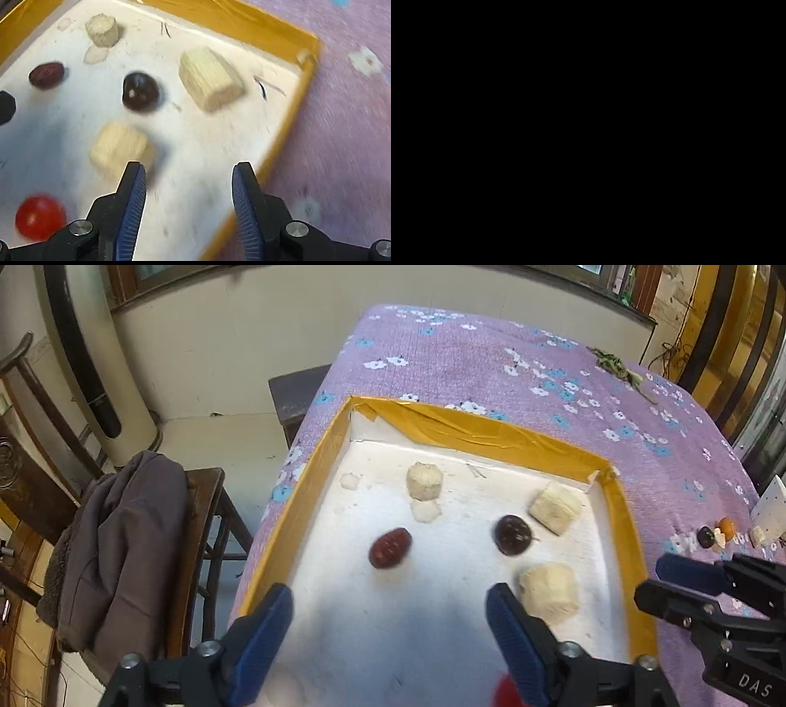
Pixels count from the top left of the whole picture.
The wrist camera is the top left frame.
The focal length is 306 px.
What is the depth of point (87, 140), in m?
0.197
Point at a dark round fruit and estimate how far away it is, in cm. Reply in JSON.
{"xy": [141, 92], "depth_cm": 19.2}
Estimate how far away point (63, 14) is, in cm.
27.0
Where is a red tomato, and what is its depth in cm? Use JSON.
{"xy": [41, 216], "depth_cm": 14.6}
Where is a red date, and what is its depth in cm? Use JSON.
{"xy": [46, 74], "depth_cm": 21.7}
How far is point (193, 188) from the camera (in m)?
0.172
